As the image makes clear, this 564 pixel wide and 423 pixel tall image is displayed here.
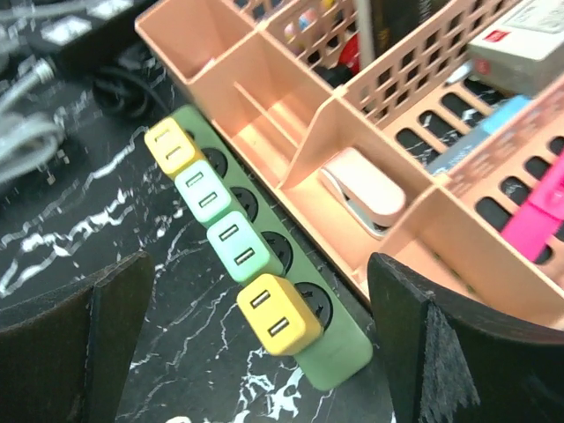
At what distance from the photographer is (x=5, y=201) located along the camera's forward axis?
37.1 centimetres

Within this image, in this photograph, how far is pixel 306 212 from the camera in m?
0.27

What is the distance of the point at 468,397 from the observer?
7.2cm

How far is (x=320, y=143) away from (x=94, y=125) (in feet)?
0.82

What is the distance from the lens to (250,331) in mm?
277

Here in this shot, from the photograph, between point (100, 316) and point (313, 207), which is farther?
point (313, 207)

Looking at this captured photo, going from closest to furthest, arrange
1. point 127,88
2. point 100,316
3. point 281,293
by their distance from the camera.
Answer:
point 100,316
point 281,293
point 127,88

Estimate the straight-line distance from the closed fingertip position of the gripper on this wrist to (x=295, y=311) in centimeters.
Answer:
6.2

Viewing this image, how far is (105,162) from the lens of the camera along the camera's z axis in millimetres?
361

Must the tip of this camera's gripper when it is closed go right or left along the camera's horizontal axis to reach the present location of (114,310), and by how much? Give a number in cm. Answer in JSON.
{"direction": "left", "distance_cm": 4.1}

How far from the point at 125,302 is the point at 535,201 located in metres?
0.26

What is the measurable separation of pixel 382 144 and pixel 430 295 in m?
0.14

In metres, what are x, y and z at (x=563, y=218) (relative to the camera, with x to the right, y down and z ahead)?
(0.182, 0.005, 0.246)

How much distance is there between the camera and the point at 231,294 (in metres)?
0.29

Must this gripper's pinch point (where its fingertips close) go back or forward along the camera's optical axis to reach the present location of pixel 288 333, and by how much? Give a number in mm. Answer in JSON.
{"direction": "forward", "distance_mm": 47}

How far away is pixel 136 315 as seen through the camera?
13.1 centimetres

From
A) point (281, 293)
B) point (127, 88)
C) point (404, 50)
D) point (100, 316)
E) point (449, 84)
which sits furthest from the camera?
point (127, 88)

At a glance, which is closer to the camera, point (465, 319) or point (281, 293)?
point (465, 319)

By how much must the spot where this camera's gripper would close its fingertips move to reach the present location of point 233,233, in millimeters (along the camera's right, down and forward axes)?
(-19, -6, 75)

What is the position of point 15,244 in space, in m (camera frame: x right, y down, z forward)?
(-0.248, 0.031, 0.350)

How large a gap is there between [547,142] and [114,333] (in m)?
0.30

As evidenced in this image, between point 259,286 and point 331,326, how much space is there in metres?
0.06

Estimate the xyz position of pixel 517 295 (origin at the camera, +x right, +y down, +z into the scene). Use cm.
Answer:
(12.4, 4.4, 20.1)

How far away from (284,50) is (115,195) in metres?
0.20

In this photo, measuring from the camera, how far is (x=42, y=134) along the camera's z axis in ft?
1.18

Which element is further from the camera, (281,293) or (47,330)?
(281,293)

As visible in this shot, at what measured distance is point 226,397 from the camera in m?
0.27
